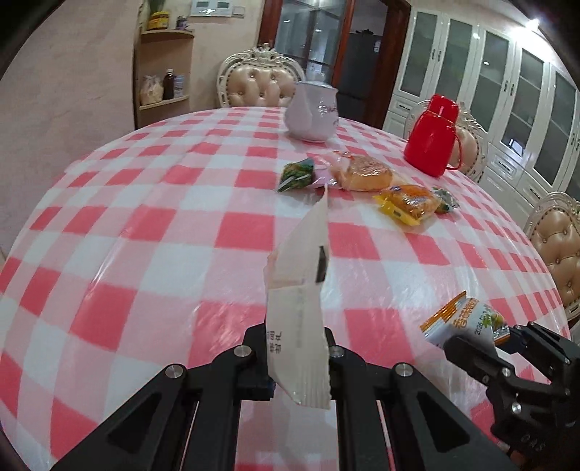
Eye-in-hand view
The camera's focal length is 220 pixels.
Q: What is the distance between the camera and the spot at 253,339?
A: Maybe 9.1 cm.
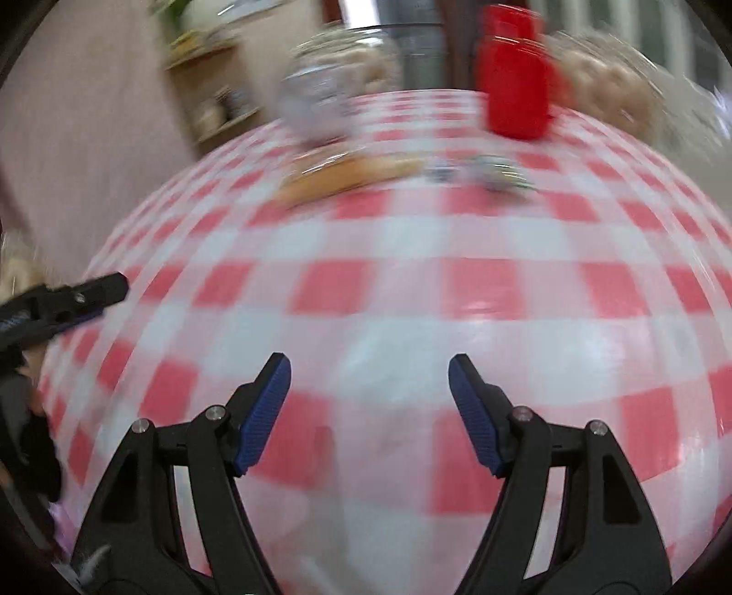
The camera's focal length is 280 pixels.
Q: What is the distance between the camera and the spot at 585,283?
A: Maybe 16.2 cm.
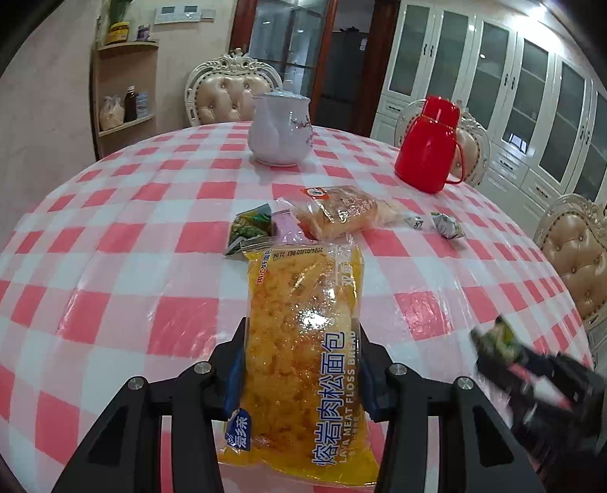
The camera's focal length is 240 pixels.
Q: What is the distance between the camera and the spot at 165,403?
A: Maybe 5.6 cm.
